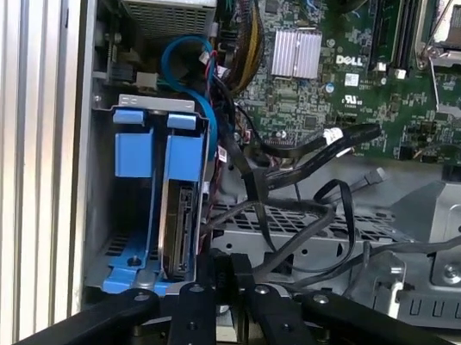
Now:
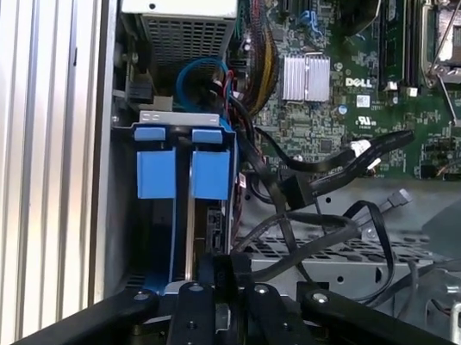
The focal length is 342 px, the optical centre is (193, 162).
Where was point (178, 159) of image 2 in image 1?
[155, 141]
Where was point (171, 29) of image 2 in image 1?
[152, 12]
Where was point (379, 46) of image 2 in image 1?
[375, 23]
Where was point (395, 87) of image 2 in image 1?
[383, 68]
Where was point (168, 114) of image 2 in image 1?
[146, 99]
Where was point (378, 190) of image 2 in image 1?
[358, 166]
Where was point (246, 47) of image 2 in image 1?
[238, 20]
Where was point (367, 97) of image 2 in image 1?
[356, 76]
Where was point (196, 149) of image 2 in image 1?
[171, 132]
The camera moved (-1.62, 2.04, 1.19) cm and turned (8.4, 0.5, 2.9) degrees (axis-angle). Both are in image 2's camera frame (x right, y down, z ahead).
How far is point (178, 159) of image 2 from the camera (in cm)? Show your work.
In image 1: (155, 141)
Lens distortion: small
With the camera's turn undone = (155, 141) rotated by (-8.4, -0.5, -2.9) degrees = (152, 193)
Parallax in y = 193 - 159 = 34 px
Pixels from centre = 193 - 162 = 31 px
Depth = (focal length × move down - pixels from centre × move ahead) / parallax = (342 × 2.04 - 31 × 1.19) / 34 = (697.68 - 36.89) / 34 = 660.79 / 34 = 19.4 cm
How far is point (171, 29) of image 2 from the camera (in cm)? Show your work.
In image 1: (152, 12)
Lens distortion: small
With the camera's turn undone = (152, 12) rotated by (-8.4, -0.5, -2.9) degrees = (145, 71)
Parallax in y = 71 - 29 = 42 px
Pixels from centre = 71 - 162 = -91 px
Depth = (focal length × move down - pixels from centre × move ahead) / parallax = (342 × 2.04 - (-91) × 1.19) / 42 = (697.68 - (-108.29)) / 42 = 805.97 / 42 = 19.2 cm
